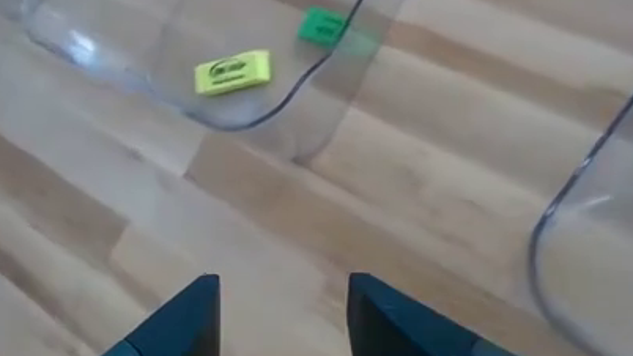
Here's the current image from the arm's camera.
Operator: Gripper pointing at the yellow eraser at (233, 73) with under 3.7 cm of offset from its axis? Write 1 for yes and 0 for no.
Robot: 1
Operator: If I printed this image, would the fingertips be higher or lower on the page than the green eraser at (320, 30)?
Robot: In the image, the fingertips appear lower than the green eraser at (320, 30).
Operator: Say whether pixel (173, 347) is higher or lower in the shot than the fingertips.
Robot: In the shot, pixel (173, 347) appears lower than the fingertips.
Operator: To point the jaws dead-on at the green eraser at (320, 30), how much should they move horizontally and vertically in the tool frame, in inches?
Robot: The gripper should go 1.5 in to the right and 1.8 in up.
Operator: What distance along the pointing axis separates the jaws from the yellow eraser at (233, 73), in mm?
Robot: 247 mm ahead.
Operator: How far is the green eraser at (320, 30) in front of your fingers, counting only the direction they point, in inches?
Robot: I'd say 9.6 in.
